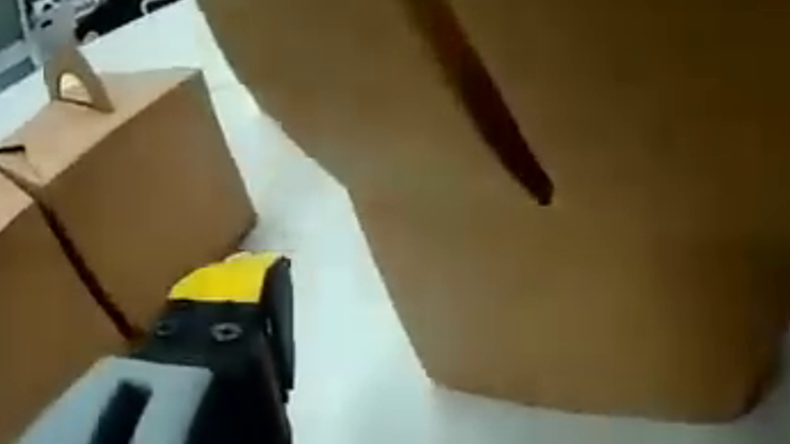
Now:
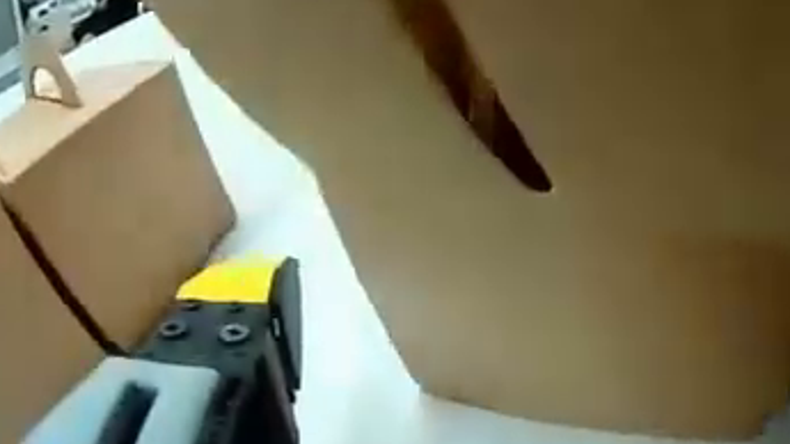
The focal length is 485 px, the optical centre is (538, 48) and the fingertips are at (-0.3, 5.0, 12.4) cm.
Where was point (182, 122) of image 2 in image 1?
[207, 127]
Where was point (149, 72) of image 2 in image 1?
[177, 79]
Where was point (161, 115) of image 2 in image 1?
[188, 121]
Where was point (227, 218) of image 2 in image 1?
[248, 218]
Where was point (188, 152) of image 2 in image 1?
[214, 156]
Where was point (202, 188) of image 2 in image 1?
[226, 190]
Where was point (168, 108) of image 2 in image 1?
[195, 114]
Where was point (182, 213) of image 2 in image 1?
[206, 214]
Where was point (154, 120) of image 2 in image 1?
[182, 125]
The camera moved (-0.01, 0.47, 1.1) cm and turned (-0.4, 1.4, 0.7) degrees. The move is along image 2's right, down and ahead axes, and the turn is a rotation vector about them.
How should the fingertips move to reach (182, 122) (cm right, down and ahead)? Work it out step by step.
Same point in image 1: (207, 127)
Lens distortion: too large to triangulate
Depth by eye ≈ 16.3 cm
Right of the camera ≈ -15.1 cm
Down from the camera ≈ 3.1 cm
Offset = (right, down, depth) − fingertips = (-15.1, 3.1, 16.3) − (-0.3, 5.0, 12.4) = (-14.8, -1.9, 3.9) cm
Is that point where the fingertips would close? no
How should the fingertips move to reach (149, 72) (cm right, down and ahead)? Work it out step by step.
Same point in image 1: (177, 79)
Lens distortion: too large to triangulate
Depth by eye ≈ 15.1 cm
Right of the camera ≈ -15.9 cm
Down from the camera ≈ 1.0 cm
Offset = (right, down, depth) − fingertips = (-15.9, 1.0, 15.1) − (-0.3, 5.0, 12.4) = (-15.6, -4.0, 2.7) cm
Is that point where the fingertips would close? no
